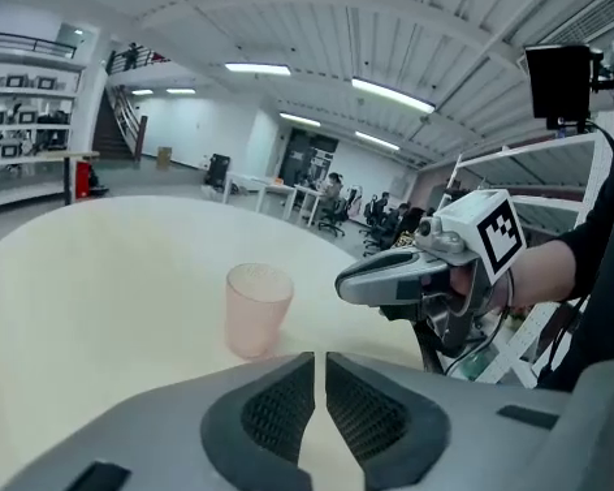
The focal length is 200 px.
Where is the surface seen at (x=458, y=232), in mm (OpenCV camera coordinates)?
(145, -15, 159)

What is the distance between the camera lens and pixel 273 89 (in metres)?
4.564

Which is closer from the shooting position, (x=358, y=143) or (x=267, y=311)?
(x=267, y=311)

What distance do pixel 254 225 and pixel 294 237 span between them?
162 millimetres

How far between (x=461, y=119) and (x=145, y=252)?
4807 mm

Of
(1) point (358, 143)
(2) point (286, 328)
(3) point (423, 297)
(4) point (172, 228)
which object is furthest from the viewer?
(1) point (358, 143)

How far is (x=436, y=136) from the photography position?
3963mm

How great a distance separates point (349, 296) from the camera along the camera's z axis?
16.2 cm

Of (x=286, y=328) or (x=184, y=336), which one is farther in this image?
(x=286, y=328)

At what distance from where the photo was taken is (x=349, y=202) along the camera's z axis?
4.394 m

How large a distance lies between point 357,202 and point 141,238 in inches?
176.72

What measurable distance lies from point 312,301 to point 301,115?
6638mm

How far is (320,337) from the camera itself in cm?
32.2

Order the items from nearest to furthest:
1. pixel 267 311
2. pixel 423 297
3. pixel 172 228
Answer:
pixel 423 297
pixel 267 311
pixel 172 228

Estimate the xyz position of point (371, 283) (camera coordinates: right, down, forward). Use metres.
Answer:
(0.054, 0.031, 0.157)

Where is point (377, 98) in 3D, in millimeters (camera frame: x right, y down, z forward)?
(1443, -3150, 3503)

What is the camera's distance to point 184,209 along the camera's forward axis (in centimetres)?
69.9

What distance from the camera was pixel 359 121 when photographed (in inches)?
206.61

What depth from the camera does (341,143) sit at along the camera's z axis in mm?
5534

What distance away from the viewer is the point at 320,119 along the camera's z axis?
5471 millimetres

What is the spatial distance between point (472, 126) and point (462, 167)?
5.631 ft

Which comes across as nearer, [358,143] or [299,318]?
[299,318]

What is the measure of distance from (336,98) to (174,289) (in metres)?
5.447
